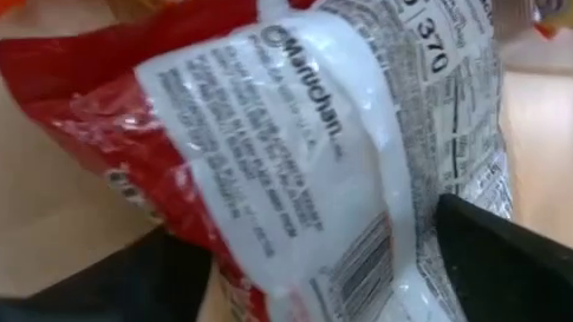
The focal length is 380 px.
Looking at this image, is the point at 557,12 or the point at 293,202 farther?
the point at 557,12

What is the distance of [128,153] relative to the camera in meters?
0.06

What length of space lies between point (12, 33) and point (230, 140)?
2.41 inches

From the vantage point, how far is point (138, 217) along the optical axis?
0.336 ft

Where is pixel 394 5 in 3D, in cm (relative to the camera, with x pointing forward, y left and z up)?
(7.4, -2.1, 3.1)

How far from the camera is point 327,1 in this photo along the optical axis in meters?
0.07

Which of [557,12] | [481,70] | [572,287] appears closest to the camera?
[572,287]

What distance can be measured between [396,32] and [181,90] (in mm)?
42

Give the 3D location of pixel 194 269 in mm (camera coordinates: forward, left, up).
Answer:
(87, 21, -25)

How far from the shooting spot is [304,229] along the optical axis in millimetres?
72

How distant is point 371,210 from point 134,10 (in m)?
0.07

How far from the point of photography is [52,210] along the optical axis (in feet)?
0.30

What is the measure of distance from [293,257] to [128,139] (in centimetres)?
3.7

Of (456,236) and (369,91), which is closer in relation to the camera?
(369,91)

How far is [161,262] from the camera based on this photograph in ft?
0.23

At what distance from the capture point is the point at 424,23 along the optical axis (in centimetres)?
7.7

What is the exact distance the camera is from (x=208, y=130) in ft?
0.21

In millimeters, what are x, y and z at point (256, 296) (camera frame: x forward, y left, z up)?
(73, 6, -26)

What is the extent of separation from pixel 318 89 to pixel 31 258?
0.08 m

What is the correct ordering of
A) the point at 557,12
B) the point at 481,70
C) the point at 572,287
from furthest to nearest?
the point at 557,12, the point at 481,70, the point at 572,287

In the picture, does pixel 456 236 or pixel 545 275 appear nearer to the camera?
pixel 545 275

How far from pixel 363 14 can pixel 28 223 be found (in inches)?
3.55

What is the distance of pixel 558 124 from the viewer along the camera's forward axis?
0.629 feet
